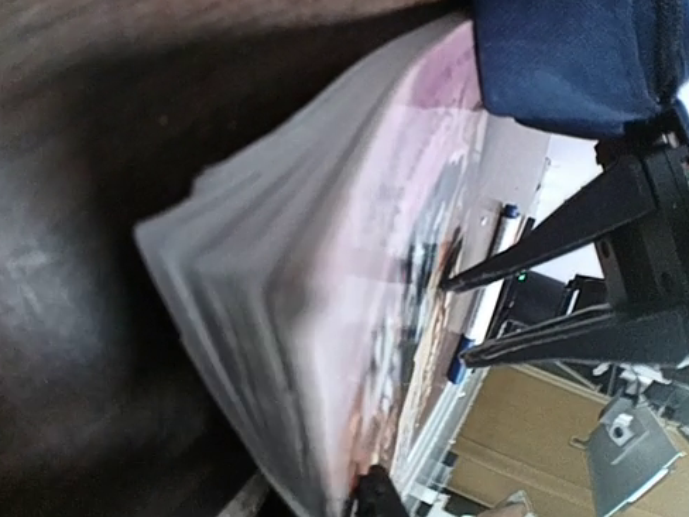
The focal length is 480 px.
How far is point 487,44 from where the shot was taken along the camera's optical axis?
4.23 inches

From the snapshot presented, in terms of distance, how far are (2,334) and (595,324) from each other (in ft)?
0.519

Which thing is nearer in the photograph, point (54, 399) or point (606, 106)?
point (54, 399)

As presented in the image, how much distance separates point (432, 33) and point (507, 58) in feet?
0.094

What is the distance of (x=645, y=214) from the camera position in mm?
140

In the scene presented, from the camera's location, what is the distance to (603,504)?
70.0 centimetres

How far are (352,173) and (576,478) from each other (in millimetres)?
2994

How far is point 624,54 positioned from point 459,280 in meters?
0.098

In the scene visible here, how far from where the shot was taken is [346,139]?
62mm

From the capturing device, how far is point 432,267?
0.454 feet

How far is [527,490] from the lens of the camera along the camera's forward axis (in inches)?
95.43

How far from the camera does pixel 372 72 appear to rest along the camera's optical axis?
0.074m

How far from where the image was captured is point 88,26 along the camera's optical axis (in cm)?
3.4

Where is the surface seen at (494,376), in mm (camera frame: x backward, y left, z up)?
(-2839, -948, -744)

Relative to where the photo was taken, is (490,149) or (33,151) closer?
(33,151)

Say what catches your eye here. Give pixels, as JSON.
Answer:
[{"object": "pages", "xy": [343, 254]}]

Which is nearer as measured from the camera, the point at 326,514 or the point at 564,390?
the point at 326,514

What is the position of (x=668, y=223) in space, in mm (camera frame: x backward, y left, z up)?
(-130, -105, 10)
